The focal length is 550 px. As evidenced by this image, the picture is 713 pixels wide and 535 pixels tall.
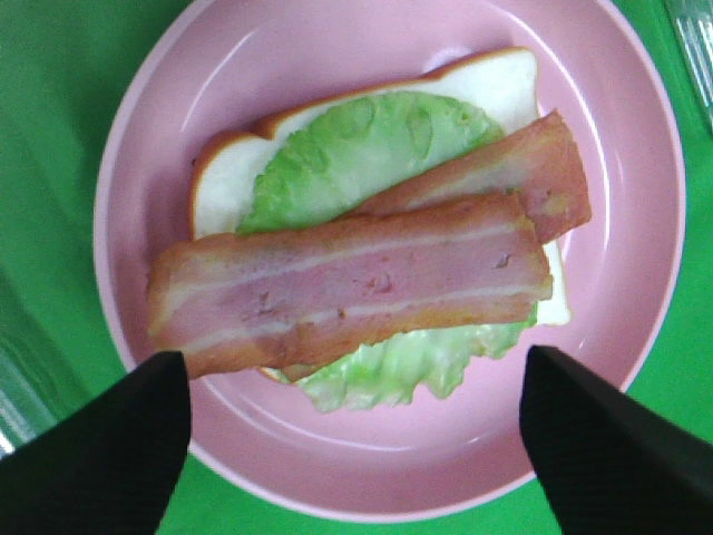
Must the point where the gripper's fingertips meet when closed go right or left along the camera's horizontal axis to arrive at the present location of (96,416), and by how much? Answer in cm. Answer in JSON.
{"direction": "left", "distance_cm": 4.1}

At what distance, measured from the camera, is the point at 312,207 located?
176 millimetres

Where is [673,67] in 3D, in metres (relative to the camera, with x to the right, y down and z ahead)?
(0.136, -0.075, 0.237)

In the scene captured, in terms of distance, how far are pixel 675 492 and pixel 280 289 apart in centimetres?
12.0

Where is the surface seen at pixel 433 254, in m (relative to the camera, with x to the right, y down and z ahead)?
(0.026, 0.004, 0.182)

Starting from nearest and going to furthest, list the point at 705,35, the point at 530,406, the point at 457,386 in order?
1. the point at 530,406
2. the point at 457,386
3. the point at 705,35

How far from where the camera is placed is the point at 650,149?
0.693 ft

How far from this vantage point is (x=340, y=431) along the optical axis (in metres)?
0.213

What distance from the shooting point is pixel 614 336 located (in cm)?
22.6

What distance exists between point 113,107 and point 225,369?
9.3cm

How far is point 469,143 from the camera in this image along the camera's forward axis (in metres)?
0.186

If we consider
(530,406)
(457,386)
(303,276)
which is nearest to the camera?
(530,406)

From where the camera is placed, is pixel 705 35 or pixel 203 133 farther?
pixel 705 35

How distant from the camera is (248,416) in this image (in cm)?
19.8

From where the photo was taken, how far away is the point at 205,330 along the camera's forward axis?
0.169 meters

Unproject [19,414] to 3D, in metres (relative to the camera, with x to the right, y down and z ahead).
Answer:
(-0.115, 0.059, 0.191)

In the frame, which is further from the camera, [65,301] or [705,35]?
[705,35]

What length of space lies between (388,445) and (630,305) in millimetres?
113

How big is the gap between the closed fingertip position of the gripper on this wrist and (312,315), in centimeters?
5.6

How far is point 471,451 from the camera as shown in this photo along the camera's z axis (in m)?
0.222

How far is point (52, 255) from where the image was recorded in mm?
186

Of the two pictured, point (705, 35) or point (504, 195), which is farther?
point (705, 35)

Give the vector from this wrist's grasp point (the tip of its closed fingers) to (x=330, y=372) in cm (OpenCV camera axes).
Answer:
(-0.8, 1.3, 6.9)

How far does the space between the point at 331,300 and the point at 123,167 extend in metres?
0.074

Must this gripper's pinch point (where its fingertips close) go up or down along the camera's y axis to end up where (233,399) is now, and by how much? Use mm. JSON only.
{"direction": "down", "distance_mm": 24}

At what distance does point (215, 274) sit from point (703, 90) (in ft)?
0.726

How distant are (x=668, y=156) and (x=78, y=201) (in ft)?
0.697
